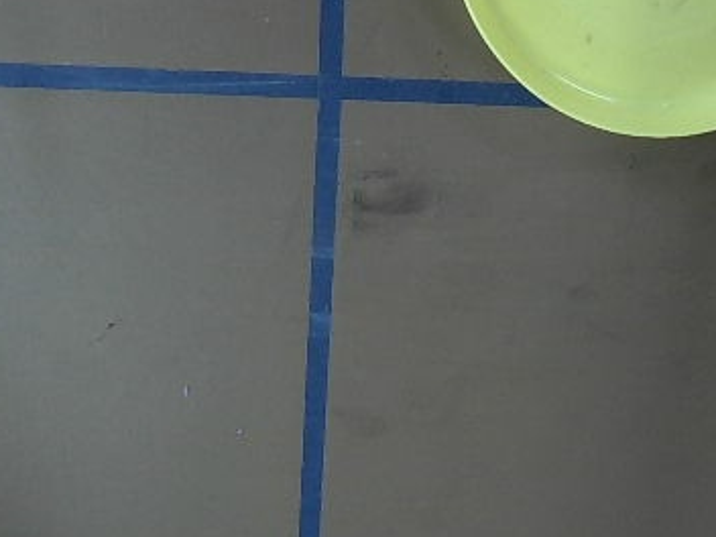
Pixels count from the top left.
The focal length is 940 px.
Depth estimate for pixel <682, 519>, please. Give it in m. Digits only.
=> 0.473
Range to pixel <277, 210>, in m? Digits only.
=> 0.414
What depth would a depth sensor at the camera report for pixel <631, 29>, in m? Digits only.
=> 0.395
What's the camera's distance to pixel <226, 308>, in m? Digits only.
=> 0.426
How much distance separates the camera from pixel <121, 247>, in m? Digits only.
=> 0.415
